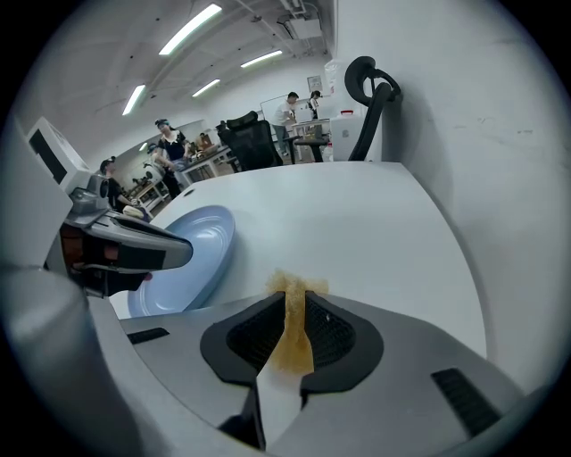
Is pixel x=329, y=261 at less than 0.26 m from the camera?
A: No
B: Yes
B: Yes
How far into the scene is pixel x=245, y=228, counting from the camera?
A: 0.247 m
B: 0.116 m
A: 0.247 m
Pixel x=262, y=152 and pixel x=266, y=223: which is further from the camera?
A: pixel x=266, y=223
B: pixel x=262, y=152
B: pixel x=262, y=152
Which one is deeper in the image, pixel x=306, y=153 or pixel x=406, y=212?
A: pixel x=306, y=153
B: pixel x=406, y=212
A: pixel x=306, y=153
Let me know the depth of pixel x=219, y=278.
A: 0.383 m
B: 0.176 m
B: 0.176 m
